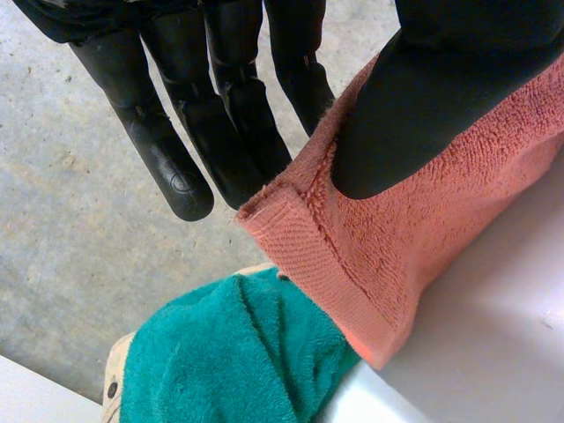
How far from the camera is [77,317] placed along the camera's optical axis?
0.596 meters

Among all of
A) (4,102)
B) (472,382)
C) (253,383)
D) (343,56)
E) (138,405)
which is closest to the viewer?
(472,382)

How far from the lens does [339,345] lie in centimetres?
26.8

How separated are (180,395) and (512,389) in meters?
0.208

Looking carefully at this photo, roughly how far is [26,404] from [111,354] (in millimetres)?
263

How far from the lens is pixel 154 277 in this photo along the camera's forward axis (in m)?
0.628

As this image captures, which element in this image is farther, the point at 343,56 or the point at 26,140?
the point at 343,56

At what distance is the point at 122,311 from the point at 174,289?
9.6 centimetres

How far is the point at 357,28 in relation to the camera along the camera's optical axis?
73.0 cm

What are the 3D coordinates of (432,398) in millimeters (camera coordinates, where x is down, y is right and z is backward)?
(114, 92, -212)

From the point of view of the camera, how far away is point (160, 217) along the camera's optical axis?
0.630 metres

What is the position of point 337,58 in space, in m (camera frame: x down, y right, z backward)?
(-0.326, 0.115, -0.719)

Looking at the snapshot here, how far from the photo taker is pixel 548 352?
0.570 feet

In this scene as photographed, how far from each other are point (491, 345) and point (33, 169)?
67.7 centimetres

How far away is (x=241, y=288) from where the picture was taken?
316mm

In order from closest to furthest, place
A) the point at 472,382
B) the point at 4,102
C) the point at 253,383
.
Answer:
the point at 472,382 → the point at 253,383 → the point at 4,102

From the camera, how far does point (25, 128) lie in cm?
57.4

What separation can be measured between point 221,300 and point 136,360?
111 millimetres

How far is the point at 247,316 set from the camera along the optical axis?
10.54 inches

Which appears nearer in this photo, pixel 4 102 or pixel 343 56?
pixel 4 102

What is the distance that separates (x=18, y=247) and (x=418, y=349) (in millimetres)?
632

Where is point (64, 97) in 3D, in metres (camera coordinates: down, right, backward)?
(-0.201, -0.374, -0.588)

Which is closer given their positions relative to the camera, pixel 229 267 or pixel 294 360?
pixel 294 360
